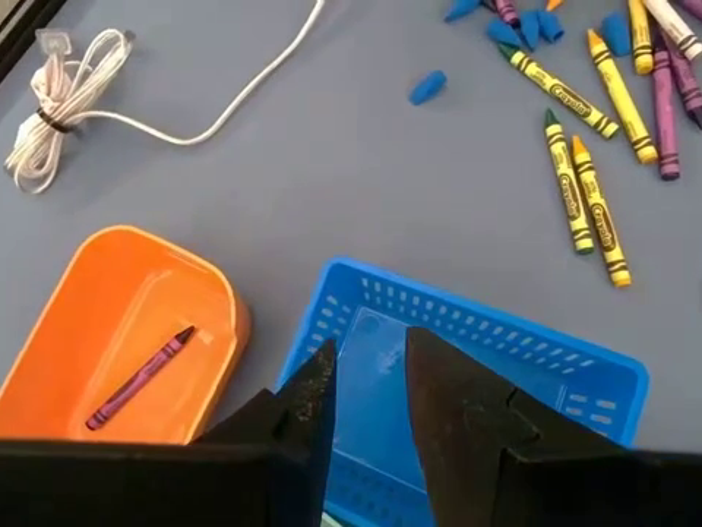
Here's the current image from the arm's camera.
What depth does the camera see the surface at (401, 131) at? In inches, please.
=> Roughly 12.3 inches
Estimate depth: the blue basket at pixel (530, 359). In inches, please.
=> Roughly 10.1 inches
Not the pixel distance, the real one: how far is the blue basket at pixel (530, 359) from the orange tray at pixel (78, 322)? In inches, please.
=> Roughly 10.2 inches
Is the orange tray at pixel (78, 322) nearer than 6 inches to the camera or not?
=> No
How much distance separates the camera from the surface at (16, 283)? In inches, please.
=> Roughly 12.7 inches
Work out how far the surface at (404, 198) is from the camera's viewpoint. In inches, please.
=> Roughly 11.9 inches
